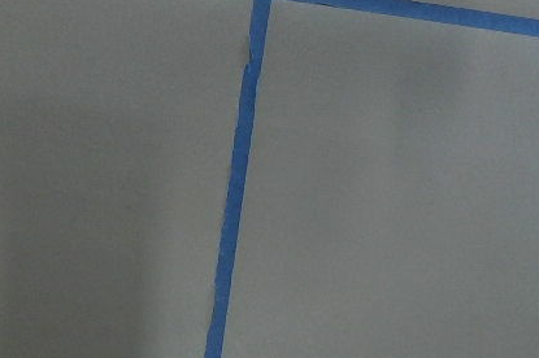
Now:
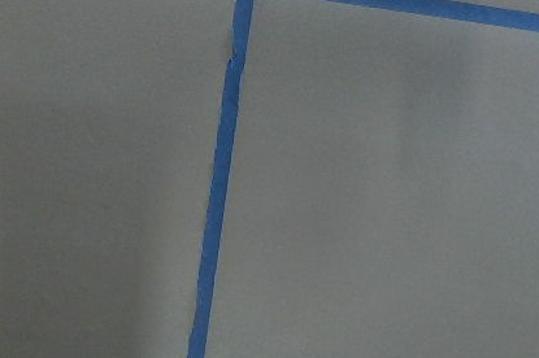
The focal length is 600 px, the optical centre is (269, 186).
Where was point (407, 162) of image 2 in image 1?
[417, 164]
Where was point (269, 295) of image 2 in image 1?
[284, 292]
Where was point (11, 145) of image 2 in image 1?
[34, 148]
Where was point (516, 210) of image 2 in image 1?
[523, 210]
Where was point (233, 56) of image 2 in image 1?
[249, 61]
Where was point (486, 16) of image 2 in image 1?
[494, 22]
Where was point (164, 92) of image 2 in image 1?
[183, 96]
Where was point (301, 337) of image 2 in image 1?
[316, 334]
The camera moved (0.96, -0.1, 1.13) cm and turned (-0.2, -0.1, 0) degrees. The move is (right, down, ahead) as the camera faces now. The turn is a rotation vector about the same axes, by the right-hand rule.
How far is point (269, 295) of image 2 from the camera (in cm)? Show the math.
Match in image 1: (284, 292)
Lens distortion: small
With the camera's turn undone = (284, 292) rotated by (0.2, 0.1, 0) degrees = (285, 290)
Shift in x = 285 - 269 = 16 px
Pixels from centre = 285 - 269 = 16 px
Depth = (focal length * move right - pixels from centre * move ahead) / shift = (600 * 0.96 - 16 * 1.13) / 16 = (576 - 18.08) / 16 = 557.92 / 16 = 34.9 cm
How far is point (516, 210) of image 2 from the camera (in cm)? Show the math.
Match in image 1: (523, 210)
Lens distortion: small
With the camera's turn undone = (523, 210) rotated by (0.2, 0.1, 0) degrees = (524, 208)
Shift in x = 524 - 516 = 8 px, too small to triangulate
Depth ≈ 34.8 cm
